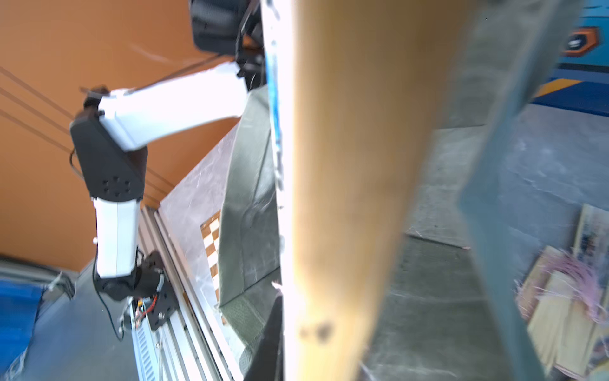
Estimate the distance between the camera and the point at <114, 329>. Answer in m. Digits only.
0.532
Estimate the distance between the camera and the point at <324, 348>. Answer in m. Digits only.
0.066
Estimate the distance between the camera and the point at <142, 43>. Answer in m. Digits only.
0.567
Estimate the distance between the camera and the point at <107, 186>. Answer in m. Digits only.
0.298
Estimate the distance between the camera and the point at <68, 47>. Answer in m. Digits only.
0.497
